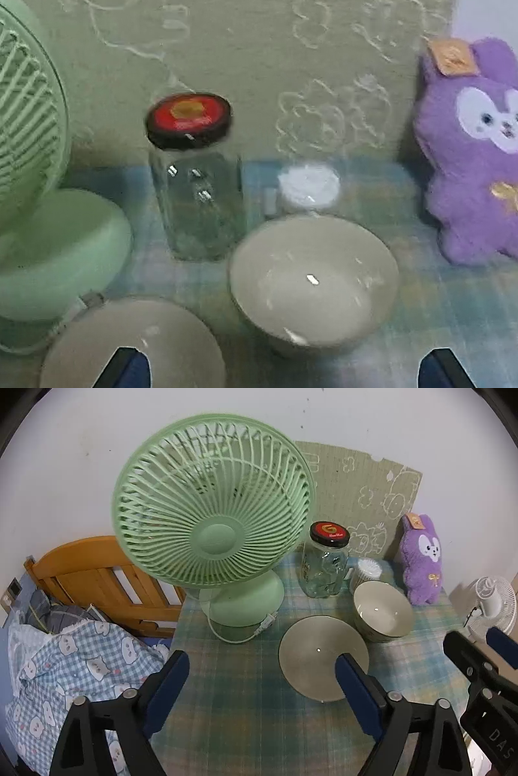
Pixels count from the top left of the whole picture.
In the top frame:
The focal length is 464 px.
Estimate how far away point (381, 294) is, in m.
0.331
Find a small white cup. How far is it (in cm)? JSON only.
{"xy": [309, 186], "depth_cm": 39.2}
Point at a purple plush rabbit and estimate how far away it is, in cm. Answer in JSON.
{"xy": [489, 158], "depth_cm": 38.2}
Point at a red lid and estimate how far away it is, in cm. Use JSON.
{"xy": [190, 118], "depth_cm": 34.4}
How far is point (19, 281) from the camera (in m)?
0.377
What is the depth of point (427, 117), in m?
0.409
